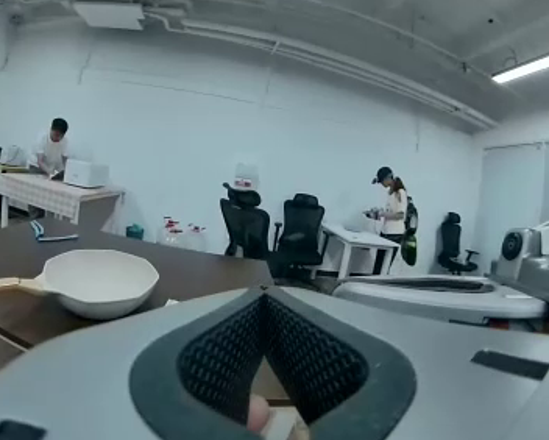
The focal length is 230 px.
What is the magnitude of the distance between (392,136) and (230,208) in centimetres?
320.2

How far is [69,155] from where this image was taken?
263.2 cm

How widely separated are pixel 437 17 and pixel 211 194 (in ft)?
14.89

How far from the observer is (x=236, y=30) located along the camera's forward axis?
7.543 ft

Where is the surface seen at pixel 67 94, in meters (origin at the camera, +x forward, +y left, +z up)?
(2.480, 3.125, 1.755)

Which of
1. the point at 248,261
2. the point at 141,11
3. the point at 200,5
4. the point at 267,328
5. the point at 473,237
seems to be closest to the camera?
the point at 267,328

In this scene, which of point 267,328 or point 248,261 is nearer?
point 267,328

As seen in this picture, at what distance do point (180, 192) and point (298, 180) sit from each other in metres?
1.67

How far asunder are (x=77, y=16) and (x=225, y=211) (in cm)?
421.6

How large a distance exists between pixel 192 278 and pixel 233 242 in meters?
1.36

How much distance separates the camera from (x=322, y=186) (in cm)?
345.6

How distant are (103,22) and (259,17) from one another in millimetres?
2303

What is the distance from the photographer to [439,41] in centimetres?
297.0

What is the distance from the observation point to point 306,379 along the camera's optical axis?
89mm

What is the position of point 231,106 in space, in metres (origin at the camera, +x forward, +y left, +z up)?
(3.015, 0.601, 1.577)

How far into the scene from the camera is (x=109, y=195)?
8.164 feet

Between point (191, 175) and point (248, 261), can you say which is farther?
point (191, 175)

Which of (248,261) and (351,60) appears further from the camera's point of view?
(351,60)

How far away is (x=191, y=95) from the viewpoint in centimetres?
287.7

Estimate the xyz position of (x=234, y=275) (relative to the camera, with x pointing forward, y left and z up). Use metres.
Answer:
(0.989, 0.164, -0.235)

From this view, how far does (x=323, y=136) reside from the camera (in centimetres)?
337.2

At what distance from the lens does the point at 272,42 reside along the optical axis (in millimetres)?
2519

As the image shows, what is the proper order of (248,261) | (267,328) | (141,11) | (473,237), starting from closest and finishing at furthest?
(267,328), (248,261), (141,11), (473,237)
